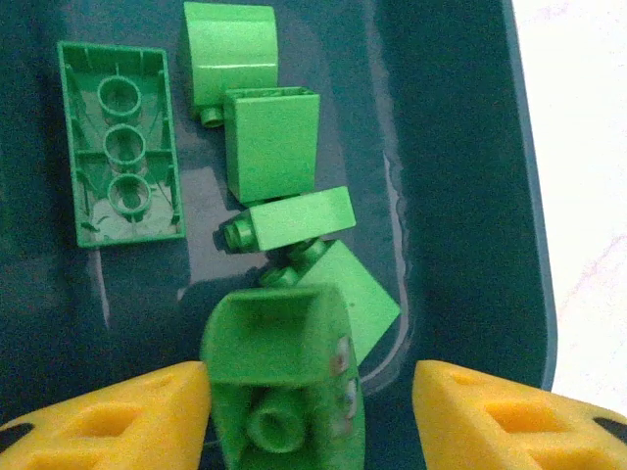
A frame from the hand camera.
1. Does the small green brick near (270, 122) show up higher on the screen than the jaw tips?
Yes.
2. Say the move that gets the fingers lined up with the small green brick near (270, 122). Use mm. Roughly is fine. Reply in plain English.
The lateral and vertical move bringing the gripper in line with the small green brick near (270, 122) is 14 mm to the left and 49 mm up.
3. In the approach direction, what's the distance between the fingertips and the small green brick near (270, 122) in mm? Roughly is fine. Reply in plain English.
Moving straight along its axis, the tool tip reaches the level of the small green brick near (270, 122) after 70 mm.
